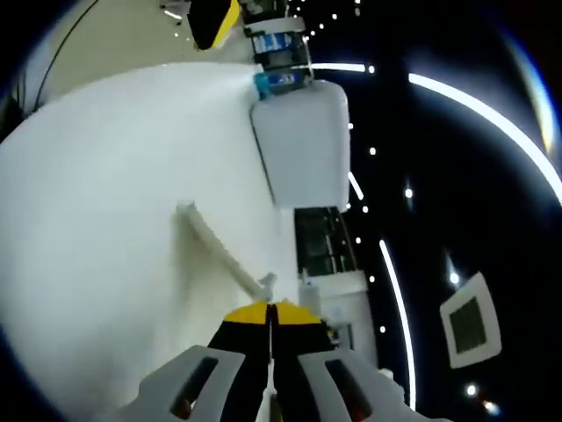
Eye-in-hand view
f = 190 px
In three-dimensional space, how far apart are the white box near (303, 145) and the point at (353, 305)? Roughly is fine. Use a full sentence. The vector from the white box near (303, 145) to the point at (353, 305) has a length of 534 cm.
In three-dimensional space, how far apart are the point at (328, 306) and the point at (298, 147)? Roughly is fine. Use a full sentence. The vector from the point at (328, 306) to the point at (298, 147) has a length of 522 cm.
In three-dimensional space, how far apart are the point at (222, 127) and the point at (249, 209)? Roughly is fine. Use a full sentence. The vector from the point at (222, 127) to the point at (249, 209) has a length of 15 cm.
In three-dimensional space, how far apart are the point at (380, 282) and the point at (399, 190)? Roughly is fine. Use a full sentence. The vector from the point at (380, 282) to the point at (399, 190) has a length of 261 cm.
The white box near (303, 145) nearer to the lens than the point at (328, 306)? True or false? true
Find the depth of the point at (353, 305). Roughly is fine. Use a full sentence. The camera is separated from the point at (353, 305) by 454 cm.
